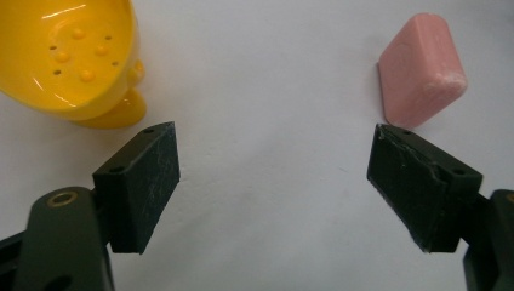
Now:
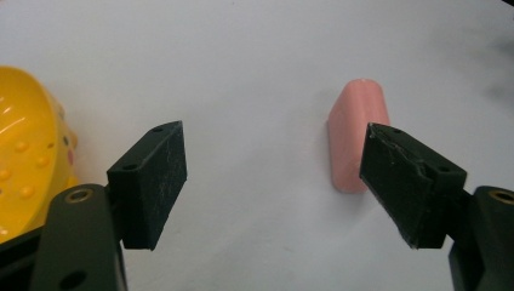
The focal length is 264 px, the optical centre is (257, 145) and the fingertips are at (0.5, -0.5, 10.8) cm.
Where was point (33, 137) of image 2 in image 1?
[90, 26]
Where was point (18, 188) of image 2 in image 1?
[78, 70]
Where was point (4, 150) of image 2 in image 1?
[61, 34]
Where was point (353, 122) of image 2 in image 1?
[416, 56]
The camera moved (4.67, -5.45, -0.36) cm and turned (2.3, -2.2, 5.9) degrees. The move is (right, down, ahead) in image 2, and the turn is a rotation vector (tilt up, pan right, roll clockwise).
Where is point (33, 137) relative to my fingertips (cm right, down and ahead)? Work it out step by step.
Same point in image 1: (90, 26)
Lens distortion: small
Without the rotation = (90, 26) rotated by (-2.3, 2.2, -5.9) degrees = (96, 58)
Shift in y = 58 − 137 = -79 px
Pixels from centre = 58 − 145 = -87 px
Depth = (focal length × move down − pixels from centre × move ahead) ÷ shift = (264 × (-5.45) − (-87) × (-0.36)) ÷ (-79) = (-1438.8 − 31.32) ÷ (-79) = -1470.12 ÷ (-79) = 18.6 cm
Right of the camera ≈ -16.0 cm
Down from the camera ≈ -0.6 cm
Offset = (right, down, depth) − fingertips = (-16.0, -0.6, 18.6) − (0.5, -0.5, 10.8) = (-16.5, -0.1, 7.8) cm
Would closing now pinch that exact spot? no
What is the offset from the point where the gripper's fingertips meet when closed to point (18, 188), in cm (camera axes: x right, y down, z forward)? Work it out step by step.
Same point in image 1: (78, 70)
Lens distortion: small
Without the rotation = (78, 70) rotated by (-2.3, 2.2, -5.9) degrees = (88, 101)
Shift in y = 101 − 188 = -87 px
Pixels from centre = 101 − 145 = -44 px
Depth = (focal length × move down − pixels from centre × move ahead) ÷ shift = (264 × (-5.45) − (-44) × (-0.36)) ÷ (-87) = (-1438.8 − 15.84) ÷ (-87) = -1454.64 ÷ (-87) = 16.7 cm
Right of the camera = (x − centre x) × depth ÷ focal length = (18 − 257) × 16.7 ÷ 264 = -15.1 cm
Down from the camera = (y − centre y) × depth ÷ focal length = (188 − 145) × 16.7 ÷ 264 = 2.7 cm
Offset = (right, down, depth) − fingertips = (-15.1, 2.7, 16.7) − (0.5, -0.5, 10.8) = (-15.6, 3.2, 5.9) cm
Would closing now pinch that exact spot? no
